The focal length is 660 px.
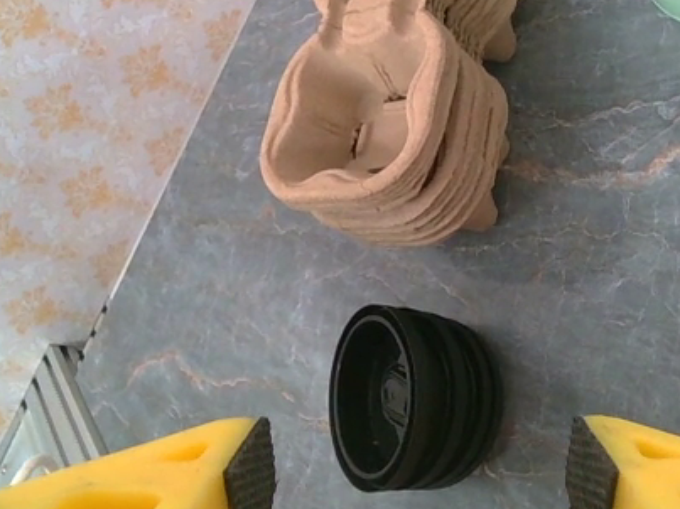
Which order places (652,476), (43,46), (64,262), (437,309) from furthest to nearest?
1. (64,262)
2. (43,46)
3. (437,309)
4. (652,476)

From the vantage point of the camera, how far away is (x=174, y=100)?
2.377ft

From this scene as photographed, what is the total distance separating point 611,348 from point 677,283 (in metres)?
0.044

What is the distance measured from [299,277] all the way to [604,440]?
0.418m

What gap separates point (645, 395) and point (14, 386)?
27.64 inches

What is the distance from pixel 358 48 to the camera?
335 mm

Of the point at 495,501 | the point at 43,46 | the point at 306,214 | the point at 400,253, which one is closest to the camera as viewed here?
the point at 495,501

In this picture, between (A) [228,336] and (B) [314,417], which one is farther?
(A) [228,336]

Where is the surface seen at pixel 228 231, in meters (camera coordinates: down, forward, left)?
(-0.020, 0.574, 0.093)

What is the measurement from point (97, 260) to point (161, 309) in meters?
0.179

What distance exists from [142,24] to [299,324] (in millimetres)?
380

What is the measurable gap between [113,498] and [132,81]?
67.7 cm

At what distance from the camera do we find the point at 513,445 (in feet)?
1.113

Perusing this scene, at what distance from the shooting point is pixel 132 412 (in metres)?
0.622

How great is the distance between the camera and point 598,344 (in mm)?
316

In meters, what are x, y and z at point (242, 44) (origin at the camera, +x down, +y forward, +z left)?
(-0.201, 0.630, 0.093)

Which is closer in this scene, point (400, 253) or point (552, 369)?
point (552, 369)

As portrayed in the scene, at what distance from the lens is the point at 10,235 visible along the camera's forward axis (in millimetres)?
703

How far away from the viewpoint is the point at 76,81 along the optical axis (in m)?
0.665

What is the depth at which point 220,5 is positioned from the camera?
70.1 centimetres

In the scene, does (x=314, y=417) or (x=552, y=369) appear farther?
(x=314, y=417)

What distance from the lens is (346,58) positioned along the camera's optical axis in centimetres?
35.1

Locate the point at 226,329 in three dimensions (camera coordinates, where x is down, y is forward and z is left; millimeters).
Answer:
(59, 544, 88)
